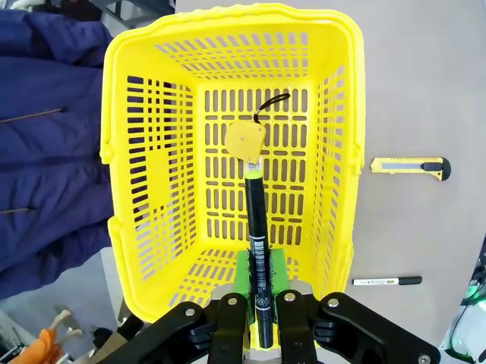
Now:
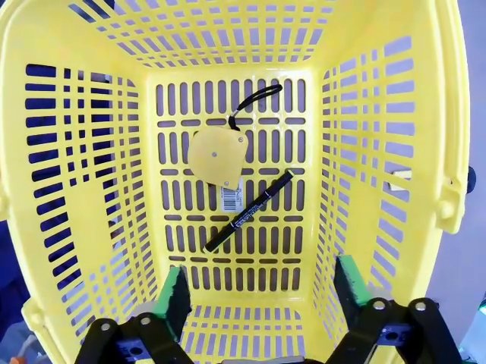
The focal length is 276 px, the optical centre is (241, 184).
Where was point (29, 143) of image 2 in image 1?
[128, 122]
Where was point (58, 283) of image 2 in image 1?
[134, 208]
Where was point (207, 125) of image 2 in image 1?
[239, 119]
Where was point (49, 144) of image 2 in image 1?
[139, 123]
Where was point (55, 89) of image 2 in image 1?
[143, 91]
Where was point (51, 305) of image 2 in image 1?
[126, 222]
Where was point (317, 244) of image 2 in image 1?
[313, 208]
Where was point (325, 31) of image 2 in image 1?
[309, 60]
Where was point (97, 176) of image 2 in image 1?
[165, 147]
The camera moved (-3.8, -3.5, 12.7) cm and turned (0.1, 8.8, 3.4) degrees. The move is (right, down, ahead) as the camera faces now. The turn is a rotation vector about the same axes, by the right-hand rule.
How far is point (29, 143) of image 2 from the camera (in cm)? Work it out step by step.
Same point in image 1: (128, 122)
Lens distortion: too large to triangulate
Estimated depth: about 14.2 cm
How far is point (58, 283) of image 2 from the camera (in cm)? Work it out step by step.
Same point in image 1: (134, 208)
Lens distortion: too large to triangulate
Estimated depth: about 16.4 cm
